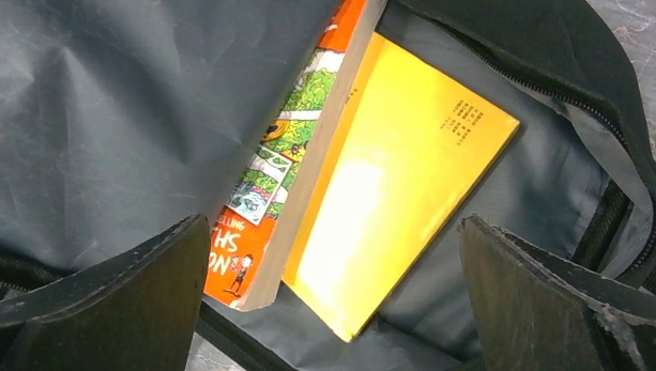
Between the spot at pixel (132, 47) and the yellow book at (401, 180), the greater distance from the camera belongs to the yellow book at (401, 180).
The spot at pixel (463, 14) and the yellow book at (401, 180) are 9.6 centimetres apart.
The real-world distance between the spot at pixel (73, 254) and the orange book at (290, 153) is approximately 11.5 centimetres.
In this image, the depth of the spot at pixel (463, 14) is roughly 24.5 centimetres.
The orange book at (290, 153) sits 24.4 centimetres from the camera.
